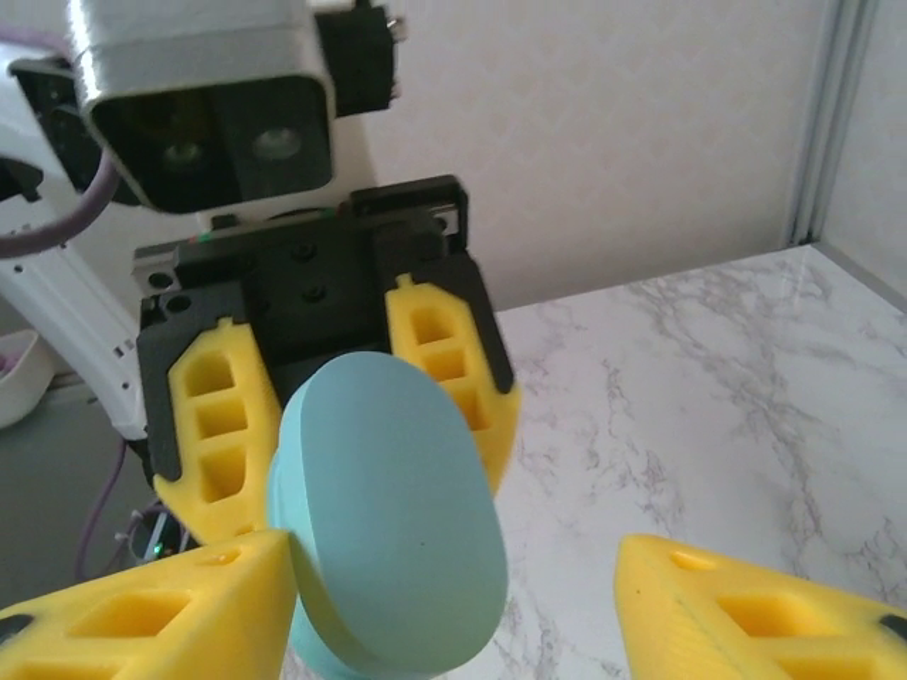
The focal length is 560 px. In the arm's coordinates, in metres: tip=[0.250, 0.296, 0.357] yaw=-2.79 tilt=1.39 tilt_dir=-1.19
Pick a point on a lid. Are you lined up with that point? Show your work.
Lid: pixel (389, 524)
Going straight down, the gripper lands at: (455, 556)
Offset right in the image ≈ -0.009 m
Offset up in the image ≈ 0.000 m
Image right, in the arm's axes = (cos(yaw), sin(yaw)) = (cos(-2.79), sin(-2.79)) = (-0.939, -0.344)
Image up, in the arm's axes = (-sin(yaw), cos(yaw)) = (0.344, -0.939)
Move = offset right × image right + offset up × image up = -0.009 × (-0.939, -0.344) + 0.000 × (0.344, -0.939) = (0.008, 0.003) m
Target = tip + move = (0.250, 0.296) + (0.008, 0.003) = (0.258, 0.299) m
Length of the move = √(0.008² + 0.003²) = 0.009 m
Lined up (within 0.02 m)? 0.009 < 0.02, so yes
